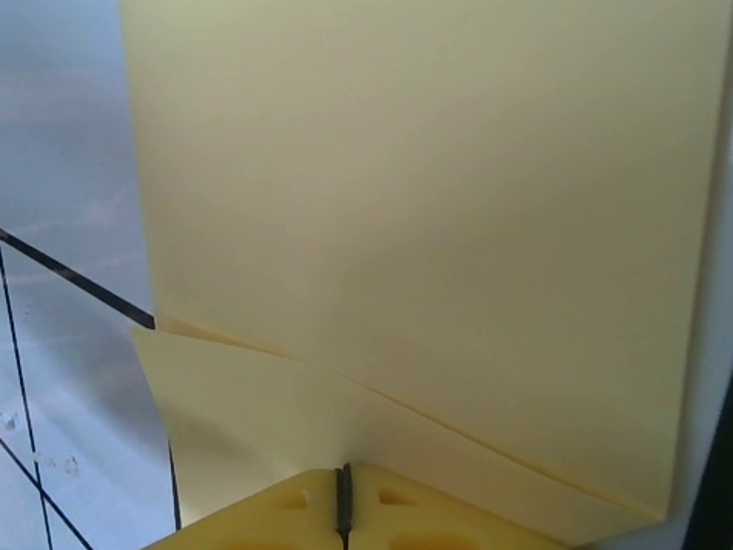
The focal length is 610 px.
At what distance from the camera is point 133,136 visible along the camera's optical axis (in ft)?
0.379

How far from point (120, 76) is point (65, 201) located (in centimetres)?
4.5

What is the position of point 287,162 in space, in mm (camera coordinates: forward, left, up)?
(88, 12, 16)

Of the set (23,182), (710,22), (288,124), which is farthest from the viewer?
(23,182)

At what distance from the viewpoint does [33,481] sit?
8.87 inches

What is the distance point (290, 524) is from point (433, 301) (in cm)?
3.2

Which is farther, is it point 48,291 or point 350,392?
point 48,291

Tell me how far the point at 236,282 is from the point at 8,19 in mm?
99

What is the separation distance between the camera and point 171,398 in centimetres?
12.8

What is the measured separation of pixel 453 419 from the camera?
0.078m

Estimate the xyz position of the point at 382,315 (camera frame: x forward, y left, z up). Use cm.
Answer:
(8.2, -0.2, -0.5)

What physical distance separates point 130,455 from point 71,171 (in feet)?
0.238

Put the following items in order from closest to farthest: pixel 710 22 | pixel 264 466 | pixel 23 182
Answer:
pixel 710 22, pixel 264 466, pixel 23 182

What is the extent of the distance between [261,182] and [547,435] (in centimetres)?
5.4

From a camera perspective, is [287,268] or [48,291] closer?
[287,268]

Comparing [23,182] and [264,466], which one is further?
[23,182]

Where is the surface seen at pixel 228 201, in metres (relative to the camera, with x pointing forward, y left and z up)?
(0.099, 0.023, 0.012)

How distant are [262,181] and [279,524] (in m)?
0.049

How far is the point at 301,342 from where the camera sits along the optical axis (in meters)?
0.095

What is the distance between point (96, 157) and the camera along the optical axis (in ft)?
0.420

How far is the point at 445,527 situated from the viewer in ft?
0.233

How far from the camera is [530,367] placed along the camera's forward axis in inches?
2.72

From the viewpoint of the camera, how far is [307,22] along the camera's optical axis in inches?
3.10
